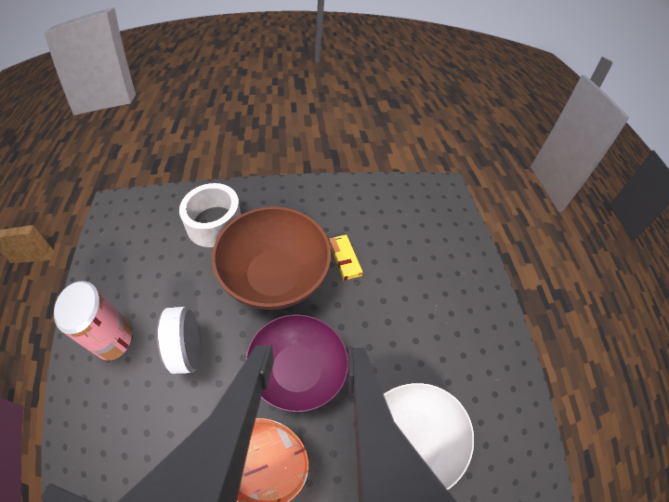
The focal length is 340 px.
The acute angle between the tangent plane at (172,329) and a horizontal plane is 3°.
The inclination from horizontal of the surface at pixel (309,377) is 0°.
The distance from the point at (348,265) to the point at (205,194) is 11 in.
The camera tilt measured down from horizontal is 55°.
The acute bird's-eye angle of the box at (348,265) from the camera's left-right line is 71°.
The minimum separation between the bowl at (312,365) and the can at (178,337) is 3 in.
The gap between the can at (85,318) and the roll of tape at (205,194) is 7 in.
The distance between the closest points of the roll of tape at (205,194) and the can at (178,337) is 5 in.
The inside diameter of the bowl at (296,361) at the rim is 5 in.
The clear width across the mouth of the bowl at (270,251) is 6 in.
